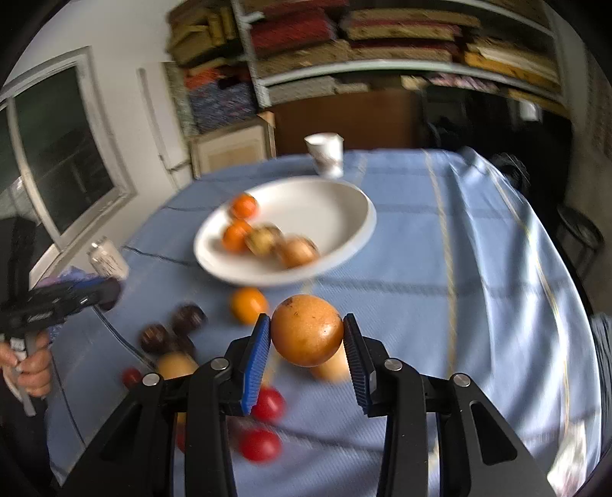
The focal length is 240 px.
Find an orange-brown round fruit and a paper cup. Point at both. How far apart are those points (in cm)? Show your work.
Orange-brown round fruit: pixel (306, 330), depth ≈ 10.8 cm
Paper cup: pixel (324, 145), depth ≈ 44.0 cm
Gap in the image plane ≈ 27.0 cm
Depth gap = 44.0 − 10.8 = 33.2 cm
Straight-line distance = √(gap in the image plane² + depth gap²) = √(27.0² + 33.2²) = 42.8 cm
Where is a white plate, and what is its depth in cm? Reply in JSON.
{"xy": [332, 213], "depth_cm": 35.9}
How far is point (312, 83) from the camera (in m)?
1.05
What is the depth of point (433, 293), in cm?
22.1
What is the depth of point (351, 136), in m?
1.15
